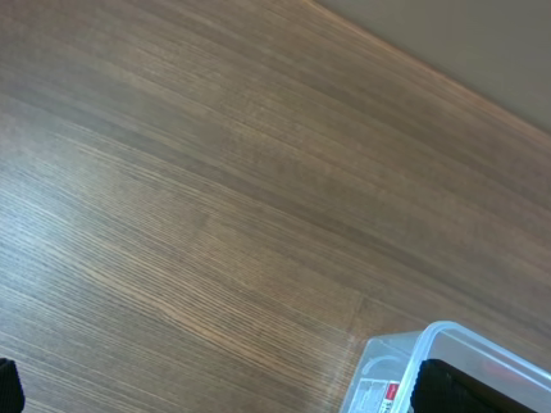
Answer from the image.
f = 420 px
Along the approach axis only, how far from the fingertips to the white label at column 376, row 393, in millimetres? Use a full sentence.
Ignoring sideways offset, the white label at column 376, row 393 is ahead of the fingertips along the tool axis by 154 mm.
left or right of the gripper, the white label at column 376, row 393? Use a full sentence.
Aligning the TCP with the white label at column 376, row 393 requires a shift to the right.
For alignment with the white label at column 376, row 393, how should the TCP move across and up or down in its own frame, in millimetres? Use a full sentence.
Move the gripper 116 mm to the right and 170 mm down.
